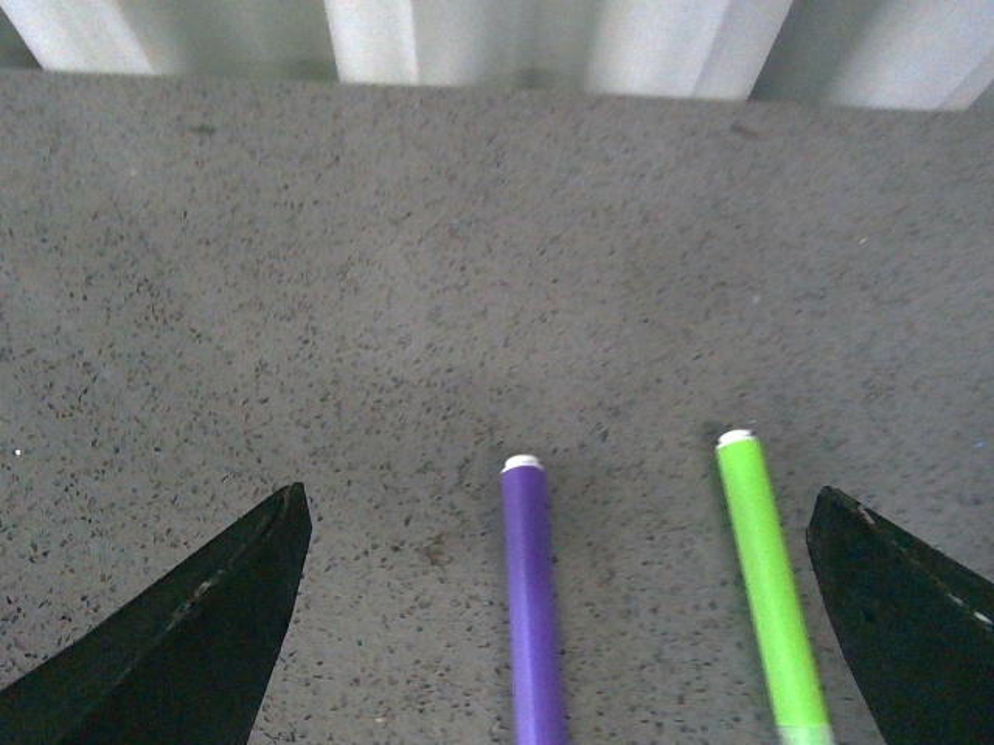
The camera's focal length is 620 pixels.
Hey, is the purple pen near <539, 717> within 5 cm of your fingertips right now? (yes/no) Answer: no
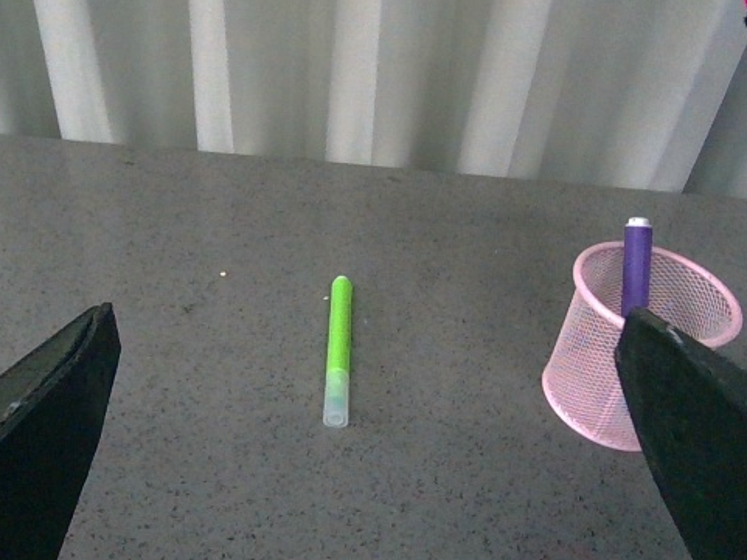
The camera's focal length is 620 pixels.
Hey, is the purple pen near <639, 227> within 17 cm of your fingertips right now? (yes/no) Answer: no
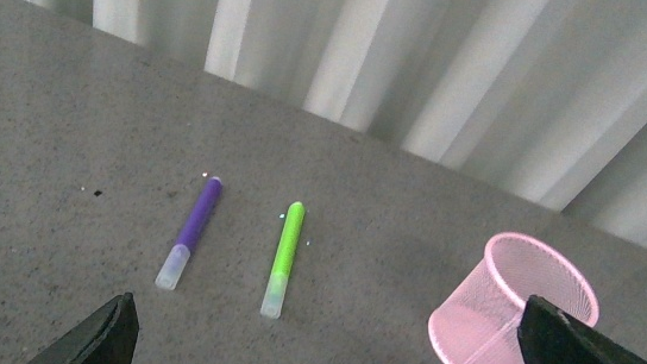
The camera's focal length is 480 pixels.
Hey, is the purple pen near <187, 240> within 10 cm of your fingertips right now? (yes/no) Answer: no
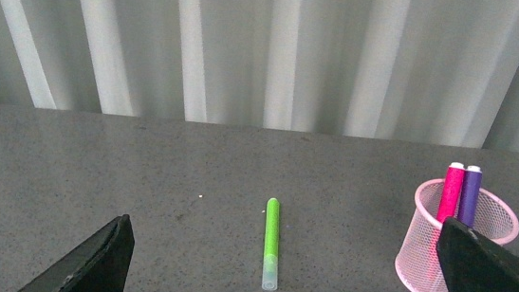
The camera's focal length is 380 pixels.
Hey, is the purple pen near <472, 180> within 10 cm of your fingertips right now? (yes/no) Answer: no
